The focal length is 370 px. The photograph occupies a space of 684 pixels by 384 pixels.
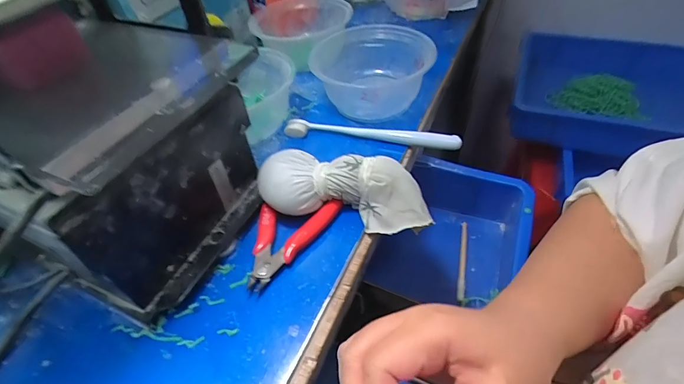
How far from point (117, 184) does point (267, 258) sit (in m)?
0.124

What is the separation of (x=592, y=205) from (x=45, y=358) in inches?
17.27

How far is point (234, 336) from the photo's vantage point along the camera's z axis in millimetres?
264

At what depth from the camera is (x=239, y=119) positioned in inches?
11.73

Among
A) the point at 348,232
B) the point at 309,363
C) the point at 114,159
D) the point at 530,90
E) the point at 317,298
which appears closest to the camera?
the point at 114,159

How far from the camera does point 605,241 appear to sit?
286mm

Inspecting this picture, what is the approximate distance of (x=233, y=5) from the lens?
0.475 metres

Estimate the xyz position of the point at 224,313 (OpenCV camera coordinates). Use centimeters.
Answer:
(-8.7, 9.0, 27.6)

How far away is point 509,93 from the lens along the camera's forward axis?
35.12 inches

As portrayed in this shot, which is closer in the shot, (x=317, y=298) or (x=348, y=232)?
(x=317, y=298)

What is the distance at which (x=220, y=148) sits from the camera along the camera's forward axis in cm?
28.8

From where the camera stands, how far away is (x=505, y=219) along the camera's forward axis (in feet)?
1.522

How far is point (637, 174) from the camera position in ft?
0.936

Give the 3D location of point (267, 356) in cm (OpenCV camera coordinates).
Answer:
(-5.1, 11.1, 25.2)

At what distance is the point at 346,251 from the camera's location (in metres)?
0.304

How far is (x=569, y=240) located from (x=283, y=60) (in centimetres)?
33.3

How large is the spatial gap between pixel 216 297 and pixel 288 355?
75 millimetres

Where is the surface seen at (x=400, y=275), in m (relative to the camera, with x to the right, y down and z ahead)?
(0.066, 0.095, 0.421)

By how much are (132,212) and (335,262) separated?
0.484 feet

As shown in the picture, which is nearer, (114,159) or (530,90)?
(114,159)

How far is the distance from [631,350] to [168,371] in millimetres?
290

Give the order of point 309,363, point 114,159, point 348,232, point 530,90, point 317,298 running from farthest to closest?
point 530,90
point 348,232
point 317,298
point 309,363
point 114,159

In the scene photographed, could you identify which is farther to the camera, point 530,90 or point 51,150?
point 530,90
